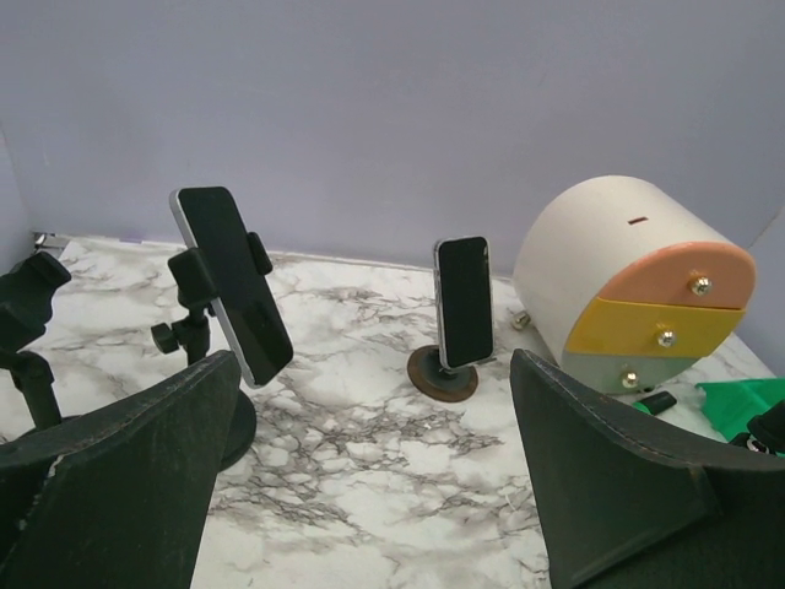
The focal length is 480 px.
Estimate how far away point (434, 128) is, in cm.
66.0
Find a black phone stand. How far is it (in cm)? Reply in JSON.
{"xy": [445, 385], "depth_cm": 59.8}
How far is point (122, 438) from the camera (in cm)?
8.5
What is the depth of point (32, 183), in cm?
63.3
